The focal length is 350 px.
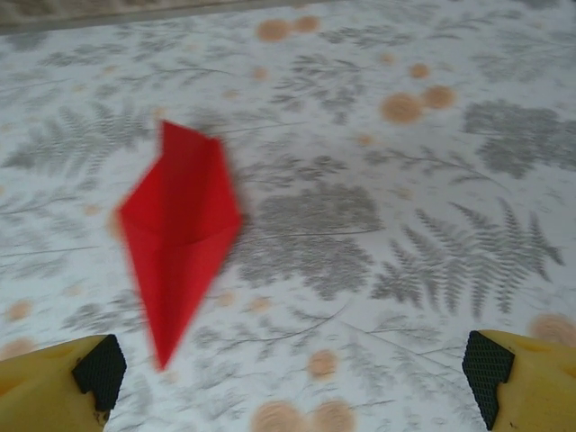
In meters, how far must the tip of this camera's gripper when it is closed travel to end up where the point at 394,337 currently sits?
0.201

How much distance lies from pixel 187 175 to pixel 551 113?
352 mm

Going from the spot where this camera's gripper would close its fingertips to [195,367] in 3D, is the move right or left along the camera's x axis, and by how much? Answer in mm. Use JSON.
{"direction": "left", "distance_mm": 75}

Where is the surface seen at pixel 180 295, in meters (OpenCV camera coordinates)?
(-0.090, 0.065, 0.286)

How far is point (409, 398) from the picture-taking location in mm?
252

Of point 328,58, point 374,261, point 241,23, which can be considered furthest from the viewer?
point 241,23

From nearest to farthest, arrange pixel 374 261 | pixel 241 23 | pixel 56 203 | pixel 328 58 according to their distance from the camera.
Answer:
1. pixel 374 261
2. pixel 56 203
3. pixel 328 58
4. pixel 241 23

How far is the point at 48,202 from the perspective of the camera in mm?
340

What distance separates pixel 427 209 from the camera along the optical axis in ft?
1.012

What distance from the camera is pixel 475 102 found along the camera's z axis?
350 mm

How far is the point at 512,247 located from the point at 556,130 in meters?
0.134

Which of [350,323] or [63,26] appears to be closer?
[350,323]

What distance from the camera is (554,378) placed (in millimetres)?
66

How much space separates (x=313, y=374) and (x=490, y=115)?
0.293 meters

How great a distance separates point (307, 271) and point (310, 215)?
51 millimetres

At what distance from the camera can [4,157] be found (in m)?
0.366

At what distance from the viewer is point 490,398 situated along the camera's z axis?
8.4 centimetres

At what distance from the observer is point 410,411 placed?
0.249 m

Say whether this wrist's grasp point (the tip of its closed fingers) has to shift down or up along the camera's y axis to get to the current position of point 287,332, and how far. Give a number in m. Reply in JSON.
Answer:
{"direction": "down", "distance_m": 0.056}

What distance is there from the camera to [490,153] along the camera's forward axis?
1.068ft

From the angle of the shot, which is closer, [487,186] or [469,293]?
[469,293]

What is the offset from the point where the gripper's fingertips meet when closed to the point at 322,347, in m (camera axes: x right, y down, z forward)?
(0.023, 0.066, 0.177)

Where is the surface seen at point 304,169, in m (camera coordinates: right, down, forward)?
(0.013, -0.044, 0.333)

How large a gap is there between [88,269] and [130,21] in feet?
1.055

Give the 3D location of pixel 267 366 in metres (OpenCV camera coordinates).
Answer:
(-0.018, 0.115, 0.268)

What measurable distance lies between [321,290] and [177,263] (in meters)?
0.121

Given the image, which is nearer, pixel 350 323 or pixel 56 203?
pixel 350 323
